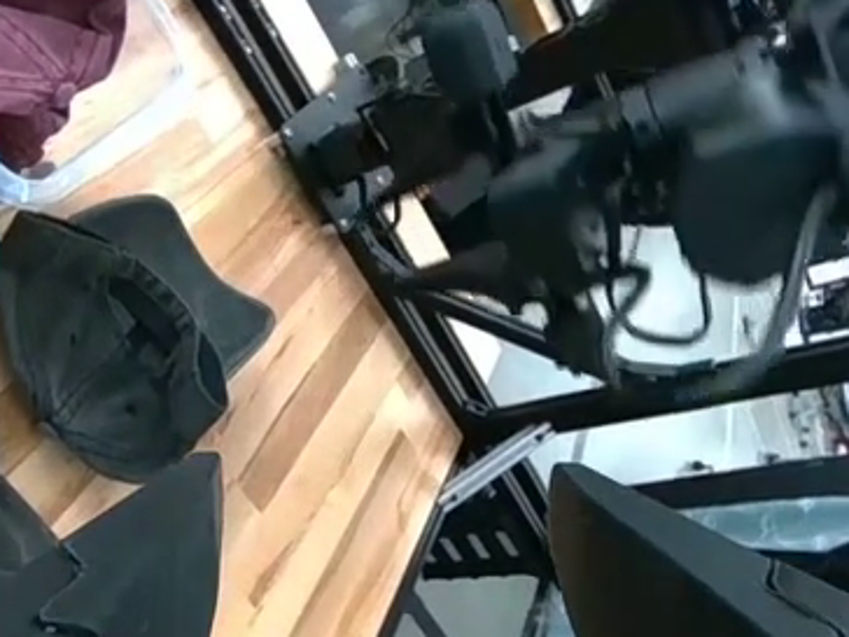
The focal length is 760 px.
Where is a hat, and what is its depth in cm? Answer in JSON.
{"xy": [134, 330], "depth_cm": 57.9}
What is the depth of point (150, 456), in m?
0.53
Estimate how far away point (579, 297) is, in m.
0.36
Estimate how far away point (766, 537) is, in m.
2.74
